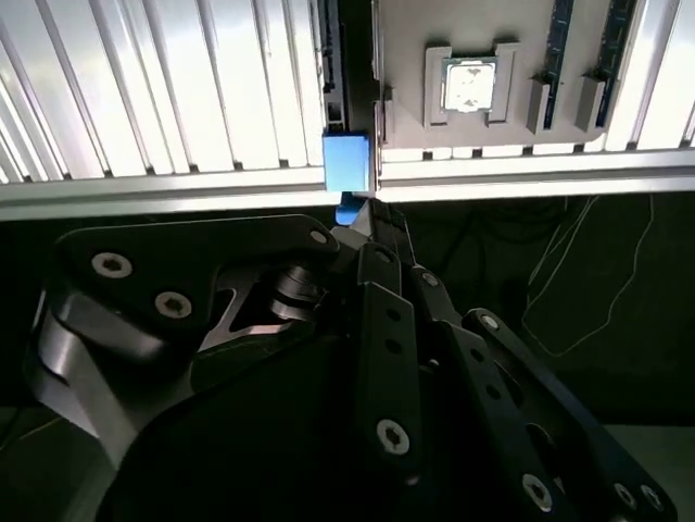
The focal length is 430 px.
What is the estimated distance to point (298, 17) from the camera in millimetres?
304

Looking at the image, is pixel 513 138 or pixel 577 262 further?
pixel 577 262

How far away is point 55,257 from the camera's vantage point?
7.0cm

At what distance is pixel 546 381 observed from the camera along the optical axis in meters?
0.105

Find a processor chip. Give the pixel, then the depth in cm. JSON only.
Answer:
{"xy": [469, 86], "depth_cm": 30.2}

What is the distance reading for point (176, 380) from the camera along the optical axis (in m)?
0.075

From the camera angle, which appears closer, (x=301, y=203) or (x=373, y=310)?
(x=373, y=310)

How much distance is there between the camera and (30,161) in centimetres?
37.5

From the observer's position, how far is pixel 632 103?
32.0cm

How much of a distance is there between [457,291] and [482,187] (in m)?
1.110

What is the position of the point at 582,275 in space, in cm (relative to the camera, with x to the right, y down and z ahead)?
(76.8, 5.4, 138.6)

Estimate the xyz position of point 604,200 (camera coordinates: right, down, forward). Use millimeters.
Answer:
(758, -171, 1251)

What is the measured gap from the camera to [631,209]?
4.135 feet

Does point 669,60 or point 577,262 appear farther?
point 577,262

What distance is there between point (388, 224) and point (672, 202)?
1445 millimetres

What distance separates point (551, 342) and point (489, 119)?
142.4 centimetres

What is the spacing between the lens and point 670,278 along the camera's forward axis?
54.21 inches

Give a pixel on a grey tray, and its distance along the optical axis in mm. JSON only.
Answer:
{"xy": [413, 56], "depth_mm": 304}

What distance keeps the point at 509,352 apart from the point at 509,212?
4.132 feet
